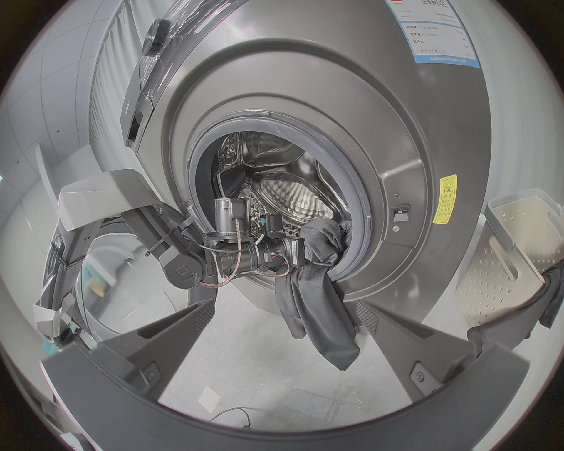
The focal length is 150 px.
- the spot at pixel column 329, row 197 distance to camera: 18.8 inches.
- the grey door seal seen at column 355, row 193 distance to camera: 5.9 inches.
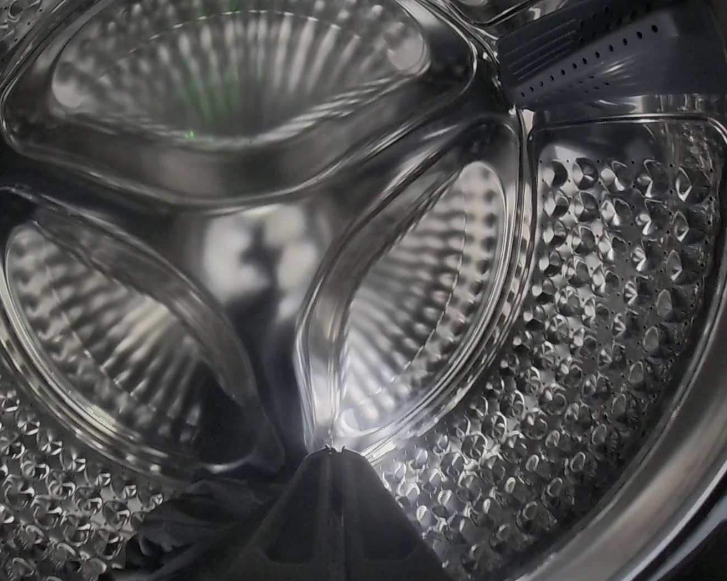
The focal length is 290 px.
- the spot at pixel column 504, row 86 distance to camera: 7.6 inches.
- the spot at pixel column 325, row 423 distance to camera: 10.1 inches.
